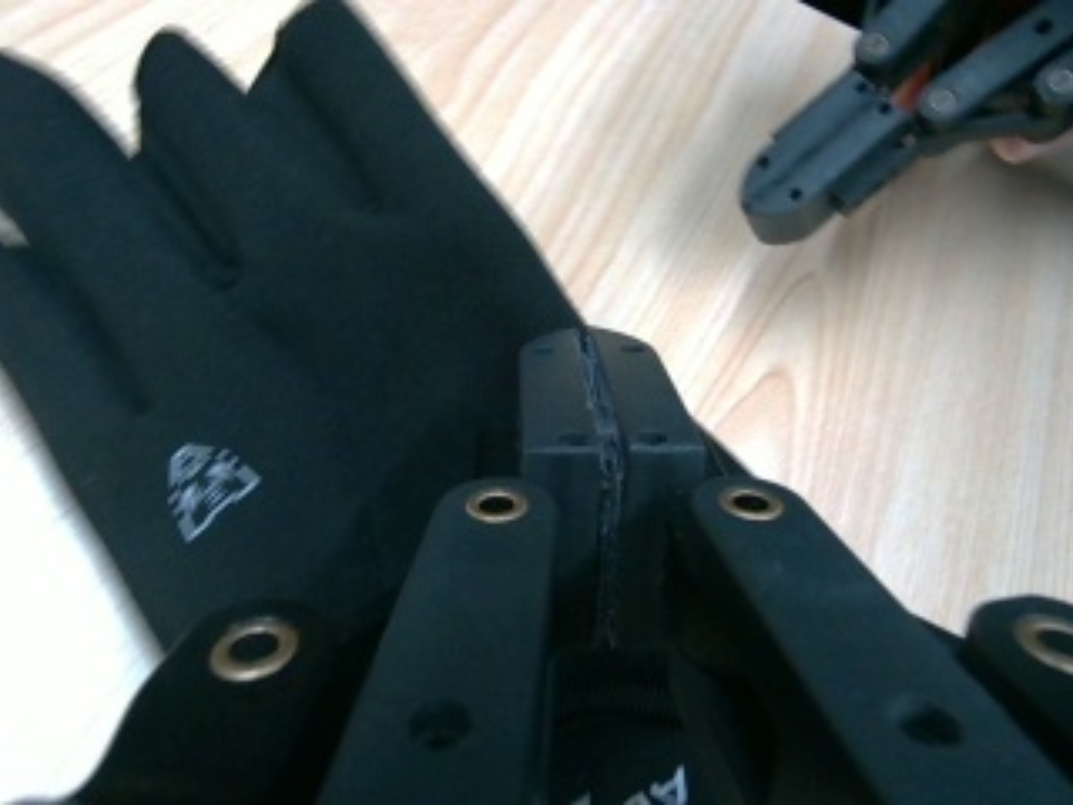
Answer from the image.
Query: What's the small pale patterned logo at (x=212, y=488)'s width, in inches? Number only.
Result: 0.6
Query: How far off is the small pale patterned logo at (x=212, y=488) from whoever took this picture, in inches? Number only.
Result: 5.4
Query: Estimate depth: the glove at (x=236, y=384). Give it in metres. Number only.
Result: 0.155
